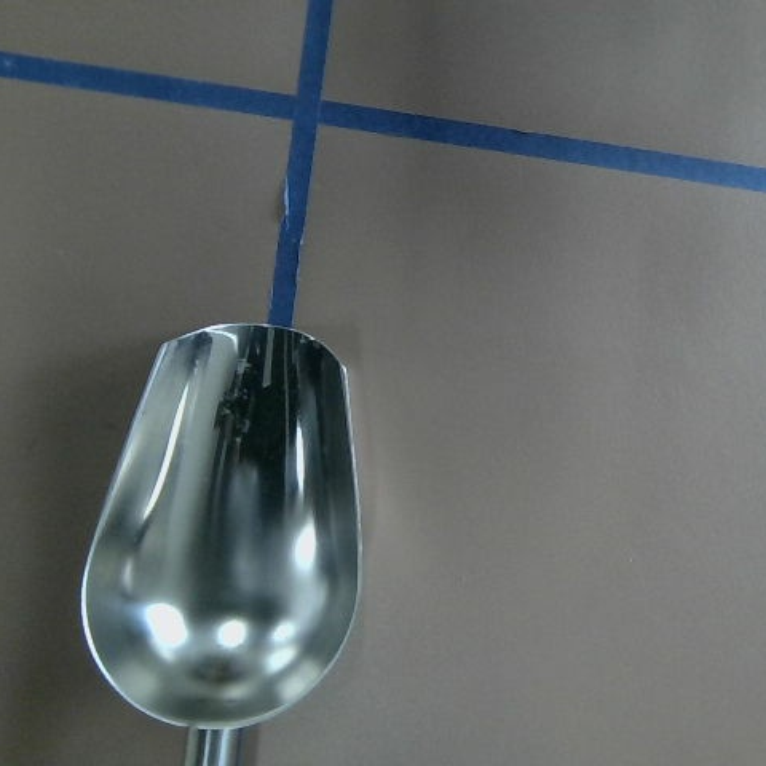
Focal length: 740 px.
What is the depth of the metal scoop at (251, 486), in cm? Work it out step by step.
Actual span ≈ 14.8 cm
Opposite edges: (178, 723), (299, 333)
Apparent span = √((299 - 178)² + (723 - 333)²) = 408 px
Depth = focal length · actual span / apparent span = 740 · 14.8 / 408 = 26.8 cm
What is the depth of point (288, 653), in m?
0.272
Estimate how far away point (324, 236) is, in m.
0.303
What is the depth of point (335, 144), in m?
0.302
